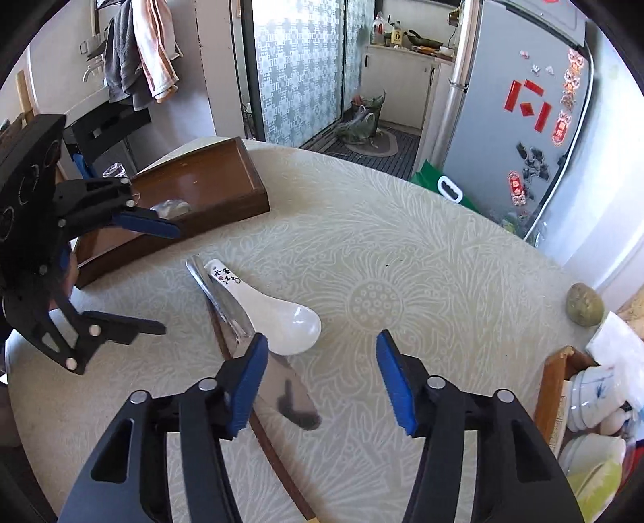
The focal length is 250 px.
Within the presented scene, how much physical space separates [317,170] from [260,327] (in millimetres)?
231

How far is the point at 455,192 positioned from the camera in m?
0.627

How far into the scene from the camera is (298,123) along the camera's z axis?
111.0 centimetres

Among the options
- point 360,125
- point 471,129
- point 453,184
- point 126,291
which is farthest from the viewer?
point 360,125

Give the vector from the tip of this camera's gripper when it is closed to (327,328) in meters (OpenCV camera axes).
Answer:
(0.004, 0.007, 0.056)

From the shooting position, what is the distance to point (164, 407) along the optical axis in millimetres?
64

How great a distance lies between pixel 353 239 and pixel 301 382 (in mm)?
143

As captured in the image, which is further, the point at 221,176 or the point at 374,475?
the point at 221,176

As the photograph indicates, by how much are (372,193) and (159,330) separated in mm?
264

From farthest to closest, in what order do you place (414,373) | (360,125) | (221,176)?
(360,125) → (221,176) → (414,373)

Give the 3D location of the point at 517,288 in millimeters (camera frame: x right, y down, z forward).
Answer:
(211, 18, 204)

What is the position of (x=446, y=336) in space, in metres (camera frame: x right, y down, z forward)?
(0.102, 0.053, 0.179)

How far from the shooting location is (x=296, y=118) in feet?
3.524

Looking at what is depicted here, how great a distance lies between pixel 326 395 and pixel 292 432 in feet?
0.116

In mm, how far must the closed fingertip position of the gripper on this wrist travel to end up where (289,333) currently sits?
40

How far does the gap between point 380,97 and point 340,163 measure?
159.4 centimetres

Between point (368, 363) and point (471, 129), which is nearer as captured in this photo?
point (368, 363)

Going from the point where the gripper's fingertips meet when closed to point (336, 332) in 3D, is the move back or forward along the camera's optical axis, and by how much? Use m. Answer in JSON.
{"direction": "forward", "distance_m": 0.055}

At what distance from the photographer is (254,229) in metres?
0.249

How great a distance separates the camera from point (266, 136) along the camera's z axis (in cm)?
93.9

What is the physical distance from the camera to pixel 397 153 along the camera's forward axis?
1486 millimetres

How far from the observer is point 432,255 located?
22.9cm

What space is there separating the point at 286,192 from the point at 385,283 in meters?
0.163

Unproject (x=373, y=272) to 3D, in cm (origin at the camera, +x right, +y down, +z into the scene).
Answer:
(4.6, 0.1, 21.7)

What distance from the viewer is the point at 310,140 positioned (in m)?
1.303

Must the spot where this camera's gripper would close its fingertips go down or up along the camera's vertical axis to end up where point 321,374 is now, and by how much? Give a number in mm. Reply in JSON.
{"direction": "down", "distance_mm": 36}

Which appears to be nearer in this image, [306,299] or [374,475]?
[374,475]
